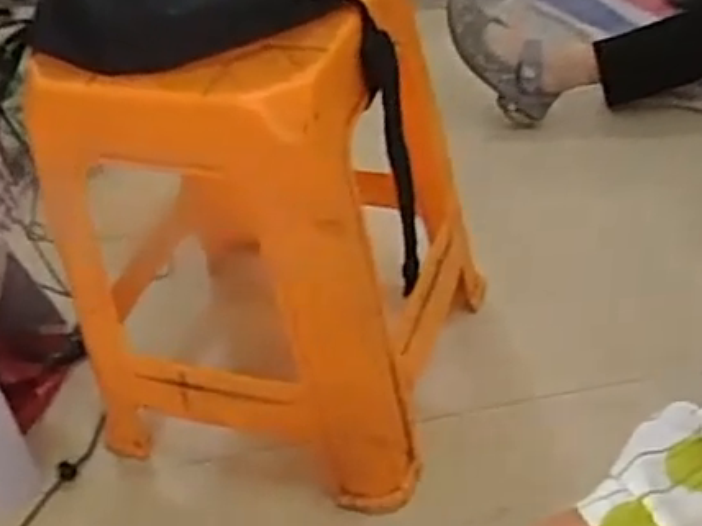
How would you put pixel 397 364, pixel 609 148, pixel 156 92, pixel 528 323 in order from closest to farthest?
pixel 156 92, pixel 397 364, pixel 528 323, pixel 609 148

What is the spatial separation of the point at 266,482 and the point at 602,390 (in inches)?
15.26

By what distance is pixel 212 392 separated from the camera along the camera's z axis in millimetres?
1005

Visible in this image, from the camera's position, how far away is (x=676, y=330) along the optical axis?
1.15 meters

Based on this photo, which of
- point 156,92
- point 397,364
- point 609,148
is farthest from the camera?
point 609,148

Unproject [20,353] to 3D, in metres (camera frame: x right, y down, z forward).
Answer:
(-0.439, 0.120, 1.282)

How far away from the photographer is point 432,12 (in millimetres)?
1849

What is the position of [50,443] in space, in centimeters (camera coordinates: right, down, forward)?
(-35.5, 21.3, 114.1)

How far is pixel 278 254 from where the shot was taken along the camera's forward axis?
850 millimetres

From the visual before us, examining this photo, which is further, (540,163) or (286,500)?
(540,163)

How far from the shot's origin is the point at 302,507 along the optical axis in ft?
3.40

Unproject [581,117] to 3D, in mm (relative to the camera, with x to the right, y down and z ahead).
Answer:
(345, -219, 1468)

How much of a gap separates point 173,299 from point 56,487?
0.962 ft

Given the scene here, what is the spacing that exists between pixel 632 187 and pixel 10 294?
858 mm

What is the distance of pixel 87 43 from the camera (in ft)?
2.79

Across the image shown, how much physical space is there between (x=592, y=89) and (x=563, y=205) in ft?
0.74

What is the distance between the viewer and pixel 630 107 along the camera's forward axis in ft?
4.86

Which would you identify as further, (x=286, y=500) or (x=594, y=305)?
(x=594, y=305)

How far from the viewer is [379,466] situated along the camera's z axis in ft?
3.31

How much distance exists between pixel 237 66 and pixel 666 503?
0.53 meters

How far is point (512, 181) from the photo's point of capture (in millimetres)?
1395

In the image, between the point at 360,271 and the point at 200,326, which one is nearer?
the point at 360,271

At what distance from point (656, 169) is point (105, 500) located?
0.86m
